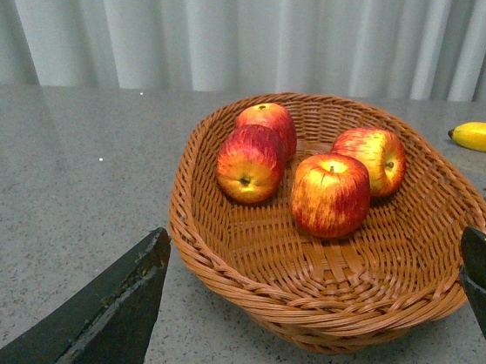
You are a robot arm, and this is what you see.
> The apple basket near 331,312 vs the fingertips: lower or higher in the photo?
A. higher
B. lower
B. lower
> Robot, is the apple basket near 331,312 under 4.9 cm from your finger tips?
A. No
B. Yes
A. No
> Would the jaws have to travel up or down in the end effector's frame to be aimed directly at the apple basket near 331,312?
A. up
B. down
B. down
